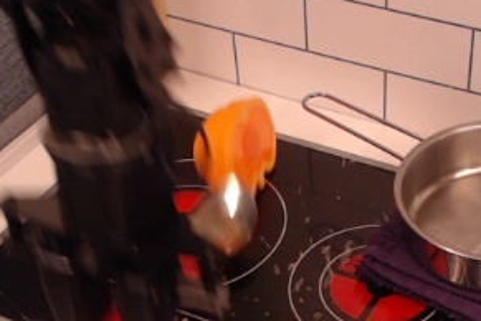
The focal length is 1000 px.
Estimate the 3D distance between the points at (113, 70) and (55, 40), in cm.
2.4
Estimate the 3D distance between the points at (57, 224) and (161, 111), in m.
0.062
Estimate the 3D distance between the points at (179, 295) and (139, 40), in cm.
10.6
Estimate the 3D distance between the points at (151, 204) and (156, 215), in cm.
0.7
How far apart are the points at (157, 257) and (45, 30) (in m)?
0.093
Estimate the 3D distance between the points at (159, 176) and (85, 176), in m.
0.036
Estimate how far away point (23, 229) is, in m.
0.424
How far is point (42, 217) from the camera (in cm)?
40.5
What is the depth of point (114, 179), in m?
0.374
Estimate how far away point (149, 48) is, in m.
0.357
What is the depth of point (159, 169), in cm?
40.3
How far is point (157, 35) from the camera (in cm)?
36.4
